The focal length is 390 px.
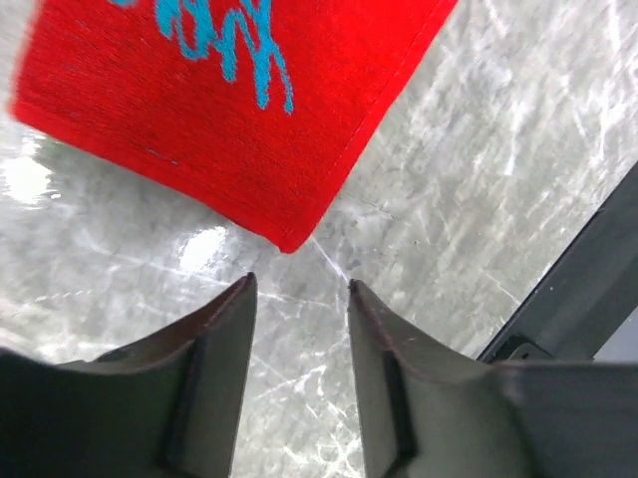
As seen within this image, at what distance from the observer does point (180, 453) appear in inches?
2.86

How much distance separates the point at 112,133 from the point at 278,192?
0.225ft

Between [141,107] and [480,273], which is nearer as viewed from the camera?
[141,107]

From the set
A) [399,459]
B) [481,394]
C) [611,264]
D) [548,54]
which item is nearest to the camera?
[481,394]

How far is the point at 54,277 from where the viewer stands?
0.527 ft

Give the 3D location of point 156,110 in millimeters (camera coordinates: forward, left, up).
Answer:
(143, 60, 49)

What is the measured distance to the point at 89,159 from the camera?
0.15 meters

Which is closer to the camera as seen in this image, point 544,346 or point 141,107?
point 141,107

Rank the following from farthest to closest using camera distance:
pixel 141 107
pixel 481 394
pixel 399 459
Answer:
pixel 141 107 > pixel 399 459 > pixel 481 394

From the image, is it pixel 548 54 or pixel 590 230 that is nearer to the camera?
pixel 548 54

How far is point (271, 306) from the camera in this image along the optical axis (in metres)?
0.20

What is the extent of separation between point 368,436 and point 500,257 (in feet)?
0.63

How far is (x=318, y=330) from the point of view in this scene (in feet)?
0.73

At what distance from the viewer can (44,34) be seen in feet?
0.41

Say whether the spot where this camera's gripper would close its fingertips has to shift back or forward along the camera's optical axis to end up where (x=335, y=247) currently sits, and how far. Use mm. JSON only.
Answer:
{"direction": "forward", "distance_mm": 54}

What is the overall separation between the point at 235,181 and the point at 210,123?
0.084ft

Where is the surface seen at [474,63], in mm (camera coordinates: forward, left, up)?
(188, -76, 87)

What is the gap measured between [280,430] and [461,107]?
0.22 m

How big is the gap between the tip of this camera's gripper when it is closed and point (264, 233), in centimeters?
4.3

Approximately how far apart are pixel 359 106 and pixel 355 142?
0.053ft

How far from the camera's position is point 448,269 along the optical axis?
0.24m

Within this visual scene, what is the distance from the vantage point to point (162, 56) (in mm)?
137

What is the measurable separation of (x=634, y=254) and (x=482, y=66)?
8.52 inches

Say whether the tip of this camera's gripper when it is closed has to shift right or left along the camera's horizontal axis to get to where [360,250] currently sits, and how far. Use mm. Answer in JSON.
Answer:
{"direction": "right", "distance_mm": 29}

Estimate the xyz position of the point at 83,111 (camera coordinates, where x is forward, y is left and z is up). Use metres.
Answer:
(0.135, 0.082, 0.046)

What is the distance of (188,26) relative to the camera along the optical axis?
13.6 centimetres

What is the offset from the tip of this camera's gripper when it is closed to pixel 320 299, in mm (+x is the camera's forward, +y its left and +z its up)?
(65, -7, -14)
